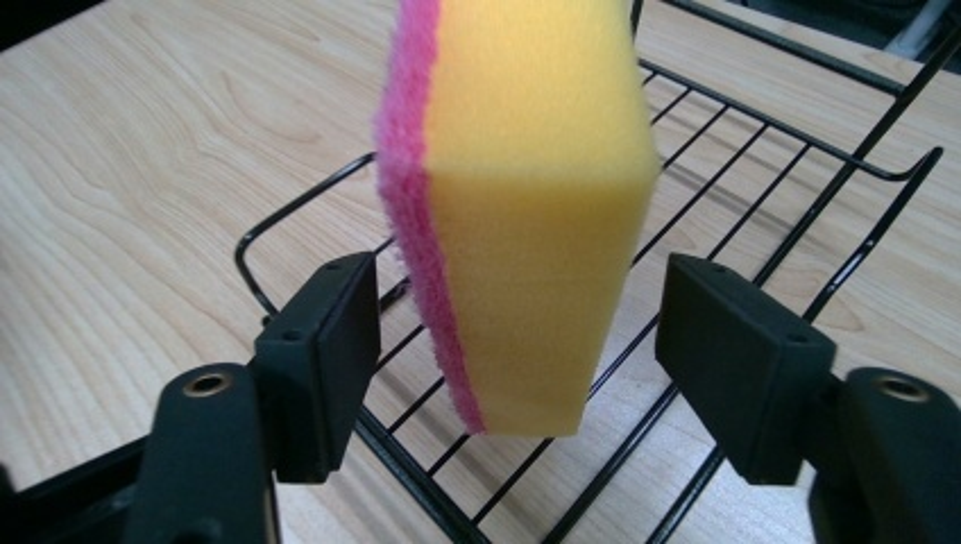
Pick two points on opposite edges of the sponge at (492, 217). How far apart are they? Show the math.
Physical size: about 2.8 cm
Endpoints: (390, 217), (642, 217)
Size in pixels = 642 - 390 = 252 px
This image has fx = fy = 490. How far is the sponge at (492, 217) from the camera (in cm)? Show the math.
Distance = focal length * physical size / size in pixels = 490 * 2.8 / 252 = 5.4 cm
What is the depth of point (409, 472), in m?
0.128
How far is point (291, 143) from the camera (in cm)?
26.6
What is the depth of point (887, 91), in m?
0.165
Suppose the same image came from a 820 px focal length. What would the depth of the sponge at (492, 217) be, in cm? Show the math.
Distance = focal length * physical size / size in pixels = 820 * 2.8 / 252 = 9.1 cm
